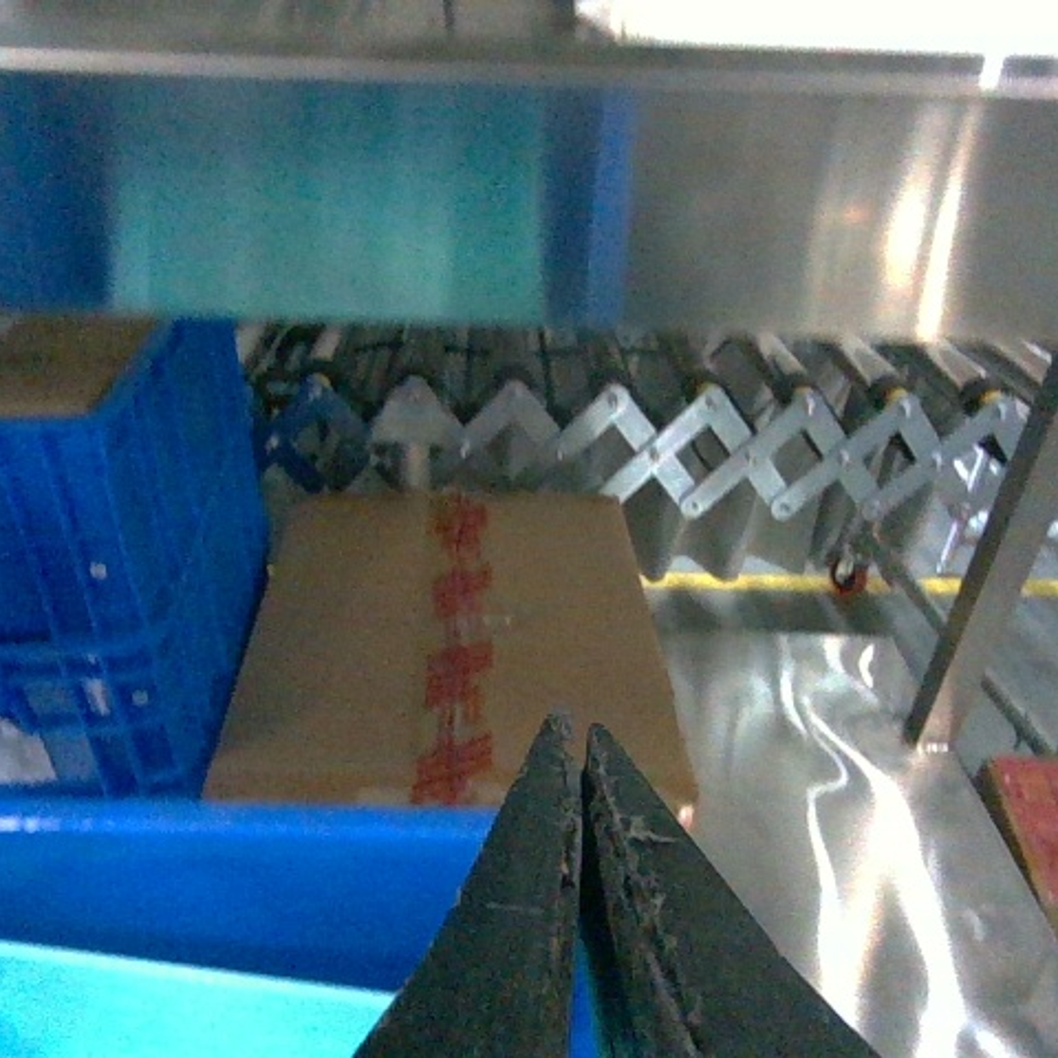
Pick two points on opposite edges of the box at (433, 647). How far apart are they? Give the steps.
Actual size ≈ 37.1 cm
Opposite edges: (253, 644), (660, 653)
Size in pixels = √((660 − 253)² + (653 − 644)²) = 407 px
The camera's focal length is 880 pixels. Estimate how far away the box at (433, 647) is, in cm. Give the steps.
Distance = focal length × actual size ÷ size in pixels = 880 × 37.1 ÷ 407 = 80.2 cm
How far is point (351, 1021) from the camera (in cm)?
42.4
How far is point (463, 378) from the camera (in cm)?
105.4
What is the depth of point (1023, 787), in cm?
100.1
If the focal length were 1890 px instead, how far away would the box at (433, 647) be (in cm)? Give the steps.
Distance = focal length × actual size ÷ size in pixels = 1890 × 37.1 ÷ 407 = 172.3 cm
